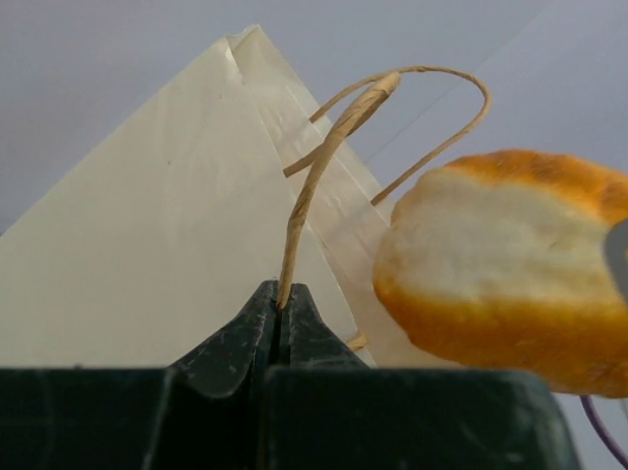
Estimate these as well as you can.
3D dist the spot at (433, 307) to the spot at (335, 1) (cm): 31
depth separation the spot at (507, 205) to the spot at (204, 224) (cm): 7
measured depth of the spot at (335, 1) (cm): 39
